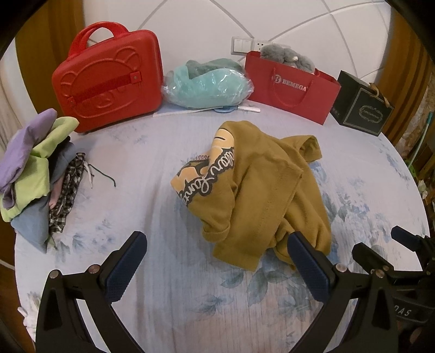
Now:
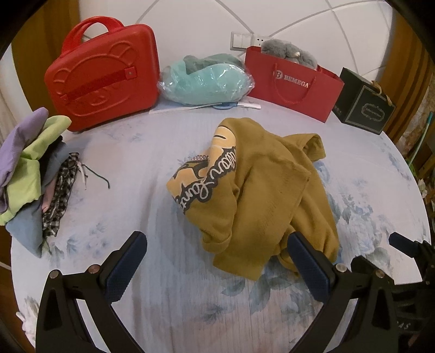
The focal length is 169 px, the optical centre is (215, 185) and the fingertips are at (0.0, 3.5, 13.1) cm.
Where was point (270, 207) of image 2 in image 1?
[265, 202]
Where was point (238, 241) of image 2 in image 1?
[235, 233]
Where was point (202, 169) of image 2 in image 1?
[203, 168]
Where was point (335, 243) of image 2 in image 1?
[327, 236]
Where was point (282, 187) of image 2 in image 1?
[276, 184]
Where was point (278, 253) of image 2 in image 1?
[274, 246]
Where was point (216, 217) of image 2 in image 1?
[216, 209]
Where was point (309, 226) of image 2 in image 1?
[302, 219]
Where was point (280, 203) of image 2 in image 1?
[275, 198]
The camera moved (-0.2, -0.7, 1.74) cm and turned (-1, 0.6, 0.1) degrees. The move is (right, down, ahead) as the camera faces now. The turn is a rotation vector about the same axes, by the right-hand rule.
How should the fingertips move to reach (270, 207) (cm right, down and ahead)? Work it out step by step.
Same point in image 1: (265, 202)
Lens distortion: small
Corrected for the turn = (265, 202) rotated by (1, -0.6, -0.1) degrees = (263, 199)
Disparity in y = 199 - 207 = -8 px, too small to triangulate
Estimated depth ≈ 16.2 cm
Right of the camera = (x - centre x) × depth / focal length = (270 - 215) × 16.2 / 169 = 5.3 cm
Down from the camera = (y - centre y) × depth / focal length = (207 - 185) × 16.2 / 169 = 2.1 cm
Offset = (right, down, depth) - fingertips = (5.3, 2.1, 16.2) - (0.0, 3.5, 13.1) = (5.3, -1.4, 3.1) cm
Between the fingers? no
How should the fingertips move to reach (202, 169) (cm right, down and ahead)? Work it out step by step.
Same point in image 1: (203, 168)
Lens distortion: small
Corrected for the turn = (203, 168) rotated by (1, -0.6, -0.1) degrees = (201, 165)
Disparity in y = 165 - 169 = -4 px, too small to triangulate
Estimated depth ≈ 15.8 cm
Right of the camera = (x - centre x) × depth / focal length = (202 - 215) × 15.8 / 169 = -1.2 cm
Down from the camera = (y - centre y) × depth / focal length = (169 - 185) × 15.8 / 169 = -1.5 cm
Offset = (right, down, depth) - fingertips = (-1.2, -1.5, 15.8) - (0.0, 3.5, 13.1) = (-1.2, -5.0, 2.7) cm
Between the fingers? no
